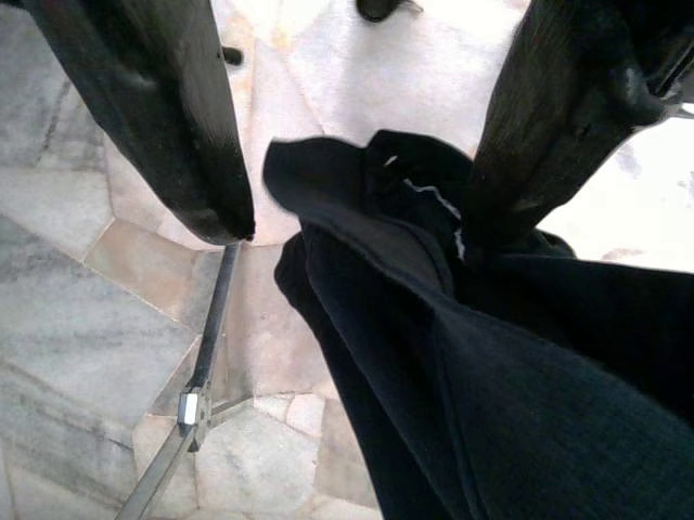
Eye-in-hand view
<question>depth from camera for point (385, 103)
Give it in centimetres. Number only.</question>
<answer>69</answer>
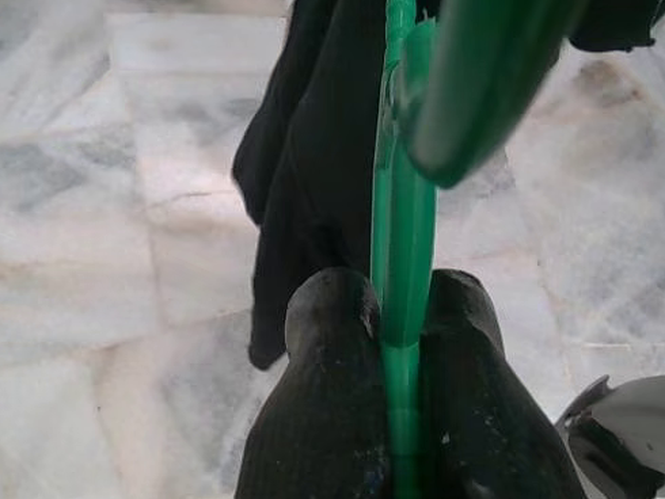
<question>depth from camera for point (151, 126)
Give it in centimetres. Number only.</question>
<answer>90</answer>
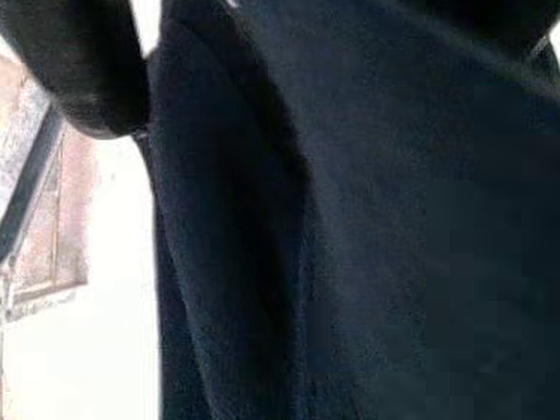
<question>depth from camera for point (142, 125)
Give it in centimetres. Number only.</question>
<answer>10</answer>
